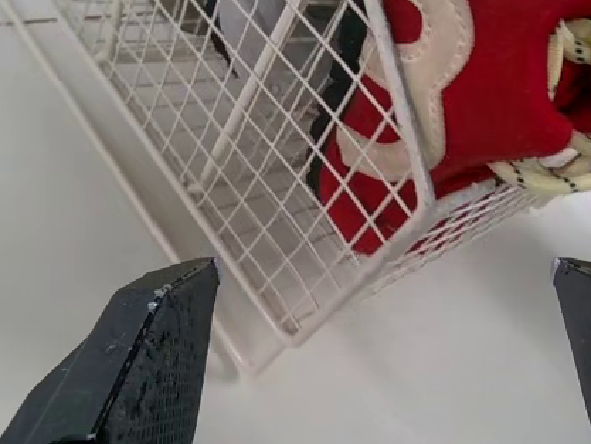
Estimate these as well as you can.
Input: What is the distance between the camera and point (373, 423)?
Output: 215 mm.
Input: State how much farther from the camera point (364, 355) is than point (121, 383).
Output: 169 mm.
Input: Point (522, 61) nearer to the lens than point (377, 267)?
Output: Yes.
